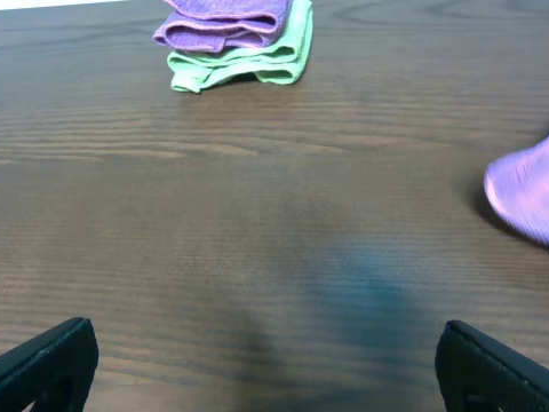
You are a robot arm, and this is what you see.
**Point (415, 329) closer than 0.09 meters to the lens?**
no

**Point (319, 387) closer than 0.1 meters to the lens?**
no

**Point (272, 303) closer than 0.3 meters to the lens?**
yes

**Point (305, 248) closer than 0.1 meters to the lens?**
no

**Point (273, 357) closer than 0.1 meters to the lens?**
no

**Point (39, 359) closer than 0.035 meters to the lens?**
no

